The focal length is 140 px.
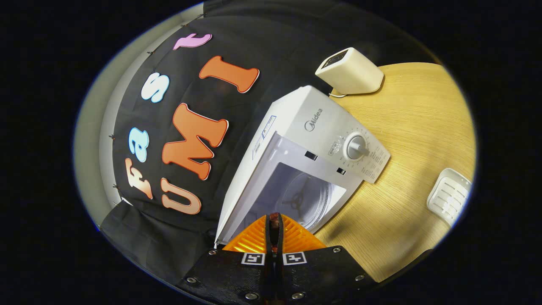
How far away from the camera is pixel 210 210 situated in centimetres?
79.9

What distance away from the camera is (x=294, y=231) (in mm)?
99

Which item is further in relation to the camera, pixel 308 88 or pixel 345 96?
pixel 345 96

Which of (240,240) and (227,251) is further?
(240,240)

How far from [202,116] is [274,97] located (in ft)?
1.229

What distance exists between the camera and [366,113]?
337 millimetres

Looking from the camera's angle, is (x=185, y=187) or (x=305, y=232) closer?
(x=305, y=232)

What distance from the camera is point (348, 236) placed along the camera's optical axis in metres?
0.214

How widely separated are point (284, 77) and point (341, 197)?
658 mm

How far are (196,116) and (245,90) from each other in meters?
0.284

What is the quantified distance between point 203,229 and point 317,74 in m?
1.364

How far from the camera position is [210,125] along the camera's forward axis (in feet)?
1.971

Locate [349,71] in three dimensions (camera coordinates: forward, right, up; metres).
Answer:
(0.270, 0.224, 0.278)

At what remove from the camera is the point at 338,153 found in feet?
0.567

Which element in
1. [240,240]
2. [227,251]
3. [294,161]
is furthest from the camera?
[294,161]

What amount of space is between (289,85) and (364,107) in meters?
0.408

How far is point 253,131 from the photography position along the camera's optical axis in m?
0.653

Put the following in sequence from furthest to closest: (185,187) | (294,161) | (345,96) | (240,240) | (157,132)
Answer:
(185,187)
(157,132)
(345,96)
(294,161)
(240,240)

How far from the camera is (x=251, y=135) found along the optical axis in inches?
25.89

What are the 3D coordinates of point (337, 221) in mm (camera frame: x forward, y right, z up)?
(275, 164, -189)

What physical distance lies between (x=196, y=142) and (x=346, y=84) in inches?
28.55

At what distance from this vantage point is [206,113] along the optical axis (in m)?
0.578

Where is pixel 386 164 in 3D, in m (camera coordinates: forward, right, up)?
(0.223, 0.256, -0.023)
